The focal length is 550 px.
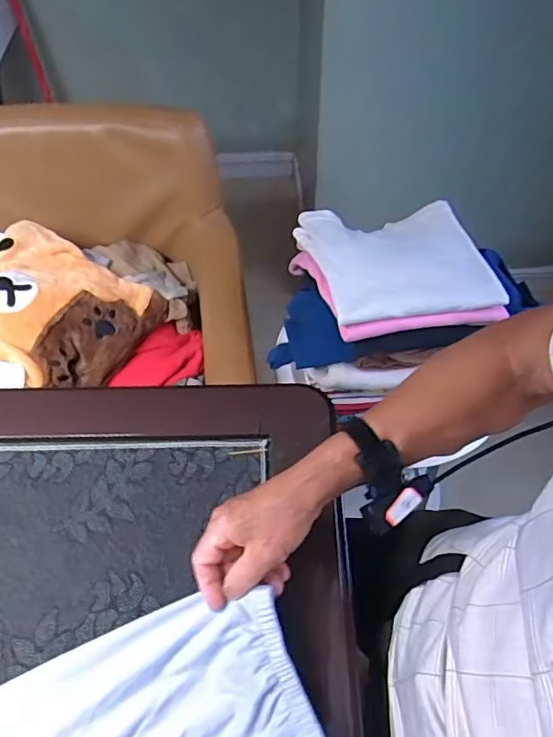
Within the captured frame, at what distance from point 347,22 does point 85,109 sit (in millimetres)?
504

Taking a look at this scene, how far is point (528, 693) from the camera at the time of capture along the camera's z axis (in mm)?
349

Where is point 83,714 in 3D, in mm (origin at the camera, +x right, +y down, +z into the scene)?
(-172, 309, 492)

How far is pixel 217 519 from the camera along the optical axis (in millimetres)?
499

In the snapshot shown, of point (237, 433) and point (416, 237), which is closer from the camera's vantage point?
point (237, 433)

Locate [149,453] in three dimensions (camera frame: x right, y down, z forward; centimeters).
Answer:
(-15.4, 10.3, 66.8)

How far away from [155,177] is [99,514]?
2.487ft

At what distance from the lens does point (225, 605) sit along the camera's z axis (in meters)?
0.509

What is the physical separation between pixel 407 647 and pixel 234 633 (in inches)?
6.22

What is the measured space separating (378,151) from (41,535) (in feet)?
3.875

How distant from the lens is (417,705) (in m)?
0.458

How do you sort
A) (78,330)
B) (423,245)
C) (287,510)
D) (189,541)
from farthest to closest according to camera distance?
(78,330) → (423,245) → (189,541) → (287,510)

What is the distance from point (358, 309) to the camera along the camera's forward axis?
0.702 m

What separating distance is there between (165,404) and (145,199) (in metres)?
0.654

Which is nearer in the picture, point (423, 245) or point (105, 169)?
point (423, 245)

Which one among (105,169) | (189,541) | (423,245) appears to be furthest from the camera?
(105,169)

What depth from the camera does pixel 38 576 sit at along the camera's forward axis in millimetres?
584

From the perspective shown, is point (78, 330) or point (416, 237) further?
point (78, 330)

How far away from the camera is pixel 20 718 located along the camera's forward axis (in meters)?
0.492

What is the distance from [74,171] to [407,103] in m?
0.732

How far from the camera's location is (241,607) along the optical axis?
50.5 cm

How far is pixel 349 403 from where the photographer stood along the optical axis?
0.863 m

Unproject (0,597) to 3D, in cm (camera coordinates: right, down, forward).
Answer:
(-28.8, 23.9, 57.5)
